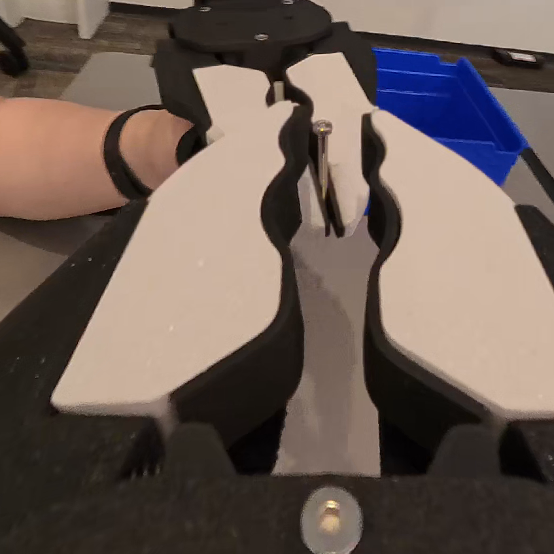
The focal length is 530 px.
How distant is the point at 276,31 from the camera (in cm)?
21.3

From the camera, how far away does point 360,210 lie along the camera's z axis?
16.0 cm

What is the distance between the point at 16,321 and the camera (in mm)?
79

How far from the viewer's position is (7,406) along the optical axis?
7.0 centimetres

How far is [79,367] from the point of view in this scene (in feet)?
0.240

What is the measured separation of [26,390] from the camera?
7.2cm

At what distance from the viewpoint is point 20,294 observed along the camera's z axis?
430 millimetres
